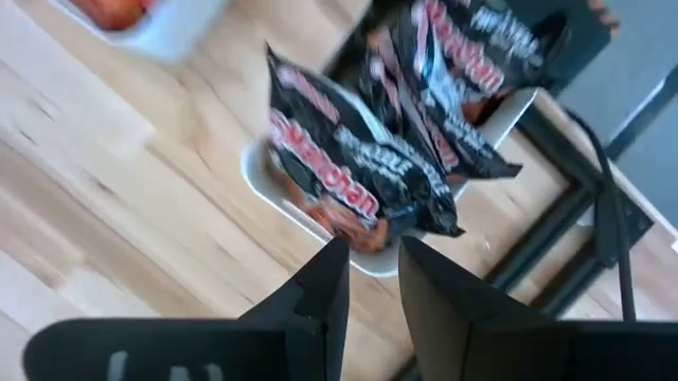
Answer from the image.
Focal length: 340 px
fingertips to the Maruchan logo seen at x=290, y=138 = 118mm.
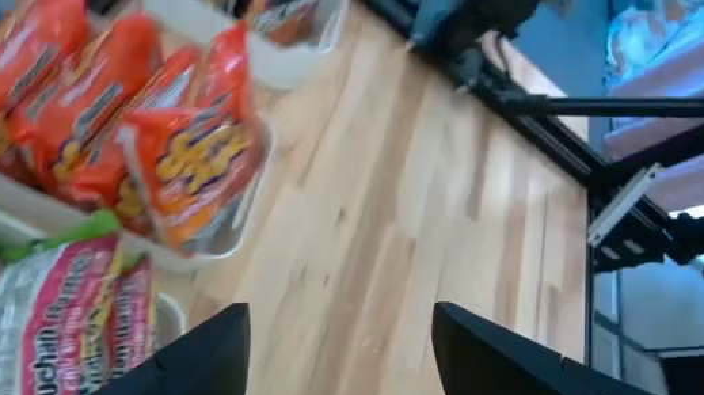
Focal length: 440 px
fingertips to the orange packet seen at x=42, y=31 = 283mm.
